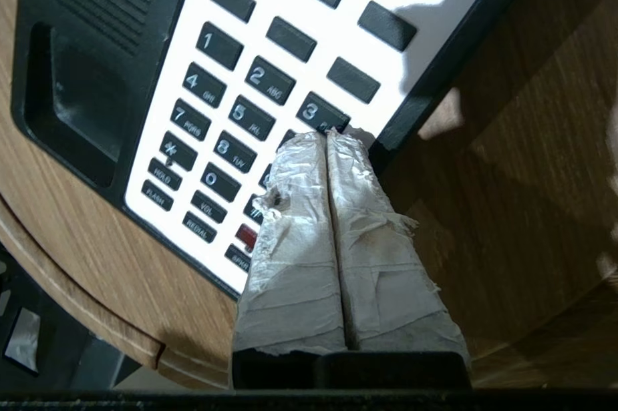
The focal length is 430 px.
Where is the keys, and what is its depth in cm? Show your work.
Position in the image: (248, 109)
Opposite edges: (233, 105), (270, 131)
Span in the image = √((270 - 233)² + (131 - 105)²) = 45 px
Actual span ≈ 1.5 cm
Depth = focal length × actual span / span in the image = 430 × 1.5 / 45 = 14.3 cm
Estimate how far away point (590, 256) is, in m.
0.150
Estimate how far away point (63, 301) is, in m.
0.262
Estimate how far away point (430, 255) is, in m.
0.172
